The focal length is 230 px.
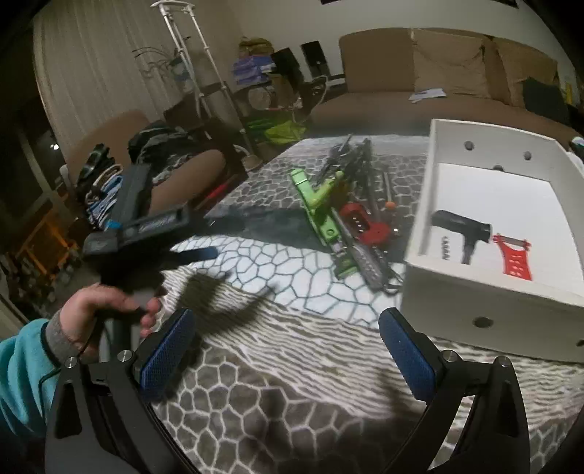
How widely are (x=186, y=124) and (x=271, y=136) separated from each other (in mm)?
611

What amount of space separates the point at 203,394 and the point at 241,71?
2.22 metres

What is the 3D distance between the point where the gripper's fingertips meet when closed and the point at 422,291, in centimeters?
10.6

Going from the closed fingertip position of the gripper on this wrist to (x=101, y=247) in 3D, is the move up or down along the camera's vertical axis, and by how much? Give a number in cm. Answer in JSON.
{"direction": "up", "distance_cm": 3.3}

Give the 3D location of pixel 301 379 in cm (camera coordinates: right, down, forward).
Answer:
(1.5, 13.7, 19.6)

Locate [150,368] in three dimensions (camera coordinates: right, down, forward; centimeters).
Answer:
(-5.2, 4.8, 6.4)

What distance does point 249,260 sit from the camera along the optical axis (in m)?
0.35

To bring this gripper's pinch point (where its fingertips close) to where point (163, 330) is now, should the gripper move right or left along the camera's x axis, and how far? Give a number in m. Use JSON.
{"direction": "left", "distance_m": 0.058}

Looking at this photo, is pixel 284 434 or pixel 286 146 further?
pixel 286 146

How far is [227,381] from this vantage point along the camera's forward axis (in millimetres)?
213

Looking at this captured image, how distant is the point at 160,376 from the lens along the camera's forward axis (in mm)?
68

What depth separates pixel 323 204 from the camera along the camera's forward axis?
0.991ft

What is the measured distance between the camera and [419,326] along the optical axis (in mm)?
180

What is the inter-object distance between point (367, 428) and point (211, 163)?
1.08 metres

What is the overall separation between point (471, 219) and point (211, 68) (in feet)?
6.58

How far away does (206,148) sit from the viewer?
1.06 metres

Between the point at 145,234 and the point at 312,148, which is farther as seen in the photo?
the point at 312,148

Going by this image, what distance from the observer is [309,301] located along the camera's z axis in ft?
0.87

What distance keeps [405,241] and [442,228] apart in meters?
0.06

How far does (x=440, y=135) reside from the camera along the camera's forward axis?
0.34m

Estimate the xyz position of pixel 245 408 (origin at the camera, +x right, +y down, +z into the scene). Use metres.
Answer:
(-0.044, 0.172, 0.185)

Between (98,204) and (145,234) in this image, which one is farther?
(98,204)

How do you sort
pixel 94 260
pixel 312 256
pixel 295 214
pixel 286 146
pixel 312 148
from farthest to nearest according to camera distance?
pixel 286 146 > pixel 312 148 > pixel 295 214 > pixel 312 256 > pixel 94 260

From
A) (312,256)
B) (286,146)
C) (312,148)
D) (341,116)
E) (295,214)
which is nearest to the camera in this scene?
(312,256)

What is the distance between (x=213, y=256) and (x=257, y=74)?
191.5 cm

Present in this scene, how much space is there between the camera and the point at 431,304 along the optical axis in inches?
5.92

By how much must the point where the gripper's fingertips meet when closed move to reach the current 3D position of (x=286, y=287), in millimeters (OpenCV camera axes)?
(-2, 22, 163)
